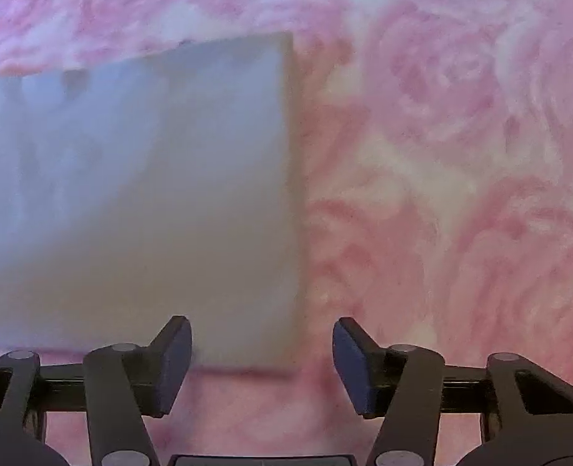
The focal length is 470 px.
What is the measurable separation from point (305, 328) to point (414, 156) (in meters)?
0.099

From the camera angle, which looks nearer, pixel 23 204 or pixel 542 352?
pixel 542 352

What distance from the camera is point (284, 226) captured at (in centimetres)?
20.9

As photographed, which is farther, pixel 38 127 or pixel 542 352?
pixel 38 127

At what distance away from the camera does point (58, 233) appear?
0.716ft

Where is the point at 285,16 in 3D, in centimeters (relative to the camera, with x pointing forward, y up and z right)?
(26.3, 13.3, 0.1)

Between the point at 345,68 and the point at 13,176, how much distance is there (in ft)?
0.665

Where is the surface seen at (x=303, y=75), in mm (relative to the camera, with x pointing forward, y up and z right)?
(243, 86, 10)

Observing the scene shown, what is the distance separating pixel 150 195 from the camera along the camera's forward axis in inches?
8.72

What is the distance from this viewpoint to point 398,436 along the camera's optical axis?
6.5 cm

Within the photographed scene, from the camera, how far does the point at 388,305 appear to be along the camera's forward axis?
0.192 meters

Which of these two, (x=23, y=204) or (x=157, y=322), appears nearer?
(x=157, y=322)

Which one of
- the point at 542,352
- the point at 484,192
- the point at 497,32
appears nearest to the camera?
the point at 542,352

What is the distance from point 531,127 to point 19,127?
303 millimetres

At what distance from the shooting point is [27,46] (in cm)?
28.4

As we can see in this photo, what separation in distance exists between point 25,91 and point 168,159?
13.2 centimetres

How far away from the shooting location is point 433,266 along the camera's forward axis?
0.197m

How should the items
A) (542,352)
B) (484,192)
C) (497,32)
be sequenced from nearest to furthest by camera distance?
(542,352) < (484,192) < (497,32)

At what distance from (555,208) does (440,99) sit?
84 millimetres

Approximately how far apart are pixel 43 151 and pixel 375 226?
0.191m

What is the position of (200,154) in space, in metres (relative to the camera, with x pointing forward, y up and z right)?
(0.228, 0.039, -0.043)

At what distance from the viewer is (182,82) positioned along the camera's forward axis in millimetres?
249

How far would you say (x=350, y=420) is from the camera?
17.4 centimetres
